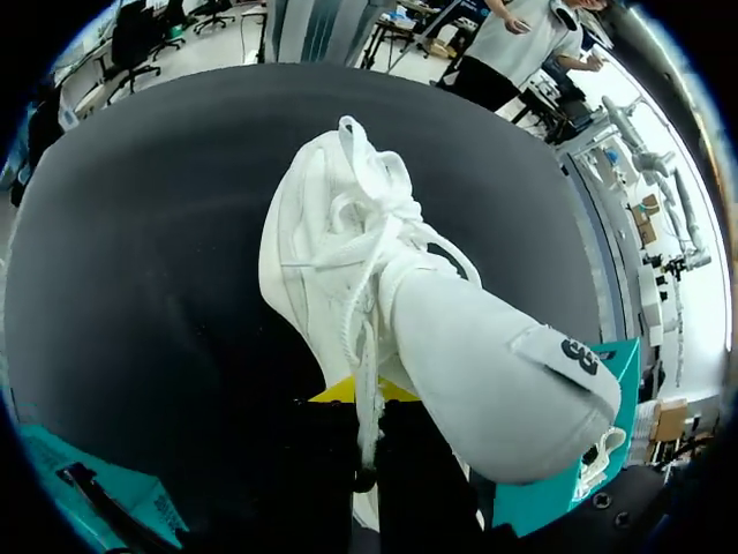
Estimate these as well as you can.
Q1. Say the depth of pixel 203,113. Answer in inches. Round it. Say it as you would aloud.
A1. Nine inches.

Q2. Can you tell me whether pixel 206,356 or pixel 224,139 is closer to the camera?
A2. Pixel 206,356.

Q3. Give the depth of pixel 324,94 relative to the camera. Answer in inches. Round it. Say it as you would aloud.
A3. Twelve inches.

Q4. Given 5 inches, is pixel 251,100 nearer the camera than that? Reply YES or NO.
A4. NO.

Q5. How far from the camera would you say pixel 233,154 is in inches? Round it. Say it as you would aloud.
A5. Nine inches.

